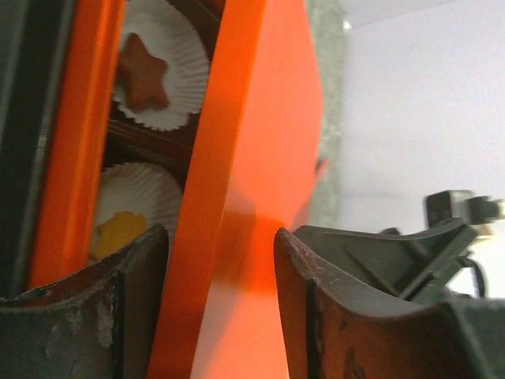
brown star pixel = (141, 77)
cookies position in the image = (116, 232)
